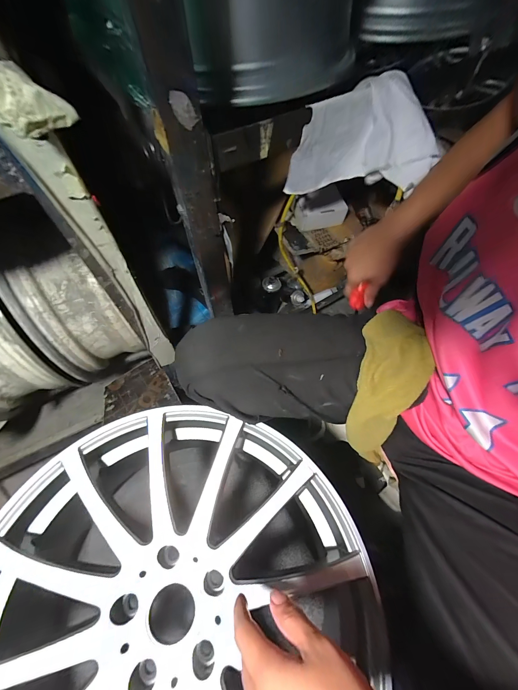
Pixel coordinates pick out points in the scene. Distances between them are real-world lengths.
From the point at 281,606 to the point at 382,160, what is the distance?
599mm

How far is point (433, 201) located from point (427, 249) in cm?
13.2

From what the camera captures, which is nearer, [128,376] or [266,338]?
[266,338]

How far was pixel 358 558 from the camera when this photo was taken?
1.098 feet

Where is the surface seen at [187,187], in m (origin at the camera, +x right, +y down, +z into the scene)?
(-0.097, -0.217, 0.376)

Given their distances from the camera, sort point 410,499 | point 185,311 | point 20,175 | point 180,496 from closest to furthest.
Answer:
point 20,175 < point 410,499 < point 180,496 < point 185,311

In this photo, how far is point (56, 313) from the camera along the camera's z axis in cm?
50.5

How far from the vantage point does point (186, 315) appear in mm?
683

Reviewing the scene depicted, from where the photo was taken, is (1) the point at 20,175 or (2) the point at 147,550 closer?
(1) the point at 20,175

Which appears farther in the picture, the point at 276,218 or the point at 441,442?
the point at 276,218

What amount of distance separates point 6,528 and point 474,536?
56.9 centimetres

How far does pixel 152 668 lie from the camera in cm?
33.3

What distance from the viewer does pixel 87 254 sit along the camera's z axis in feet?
1.130

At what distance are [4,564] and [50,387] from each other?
1.130 ft

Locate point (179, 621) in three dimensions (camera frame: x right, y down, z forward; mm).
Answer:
(-131, 456, 452)

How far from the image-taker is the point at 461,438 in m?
0.354

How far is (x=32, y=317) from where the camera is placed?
48.1cm

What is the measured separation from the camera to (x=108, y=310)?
0.528m

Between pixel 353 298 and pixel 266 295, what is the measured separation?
1.375ft

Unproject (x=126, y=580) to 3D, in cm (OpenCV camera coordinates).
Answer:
(-16.6, 29.7, 34.6)

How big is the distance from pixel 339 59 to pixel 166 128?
37.3 cm

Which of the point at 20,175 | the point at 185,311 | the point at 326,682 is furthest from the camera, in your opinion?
the point at 185,311

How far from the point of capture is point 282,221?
70.6cm
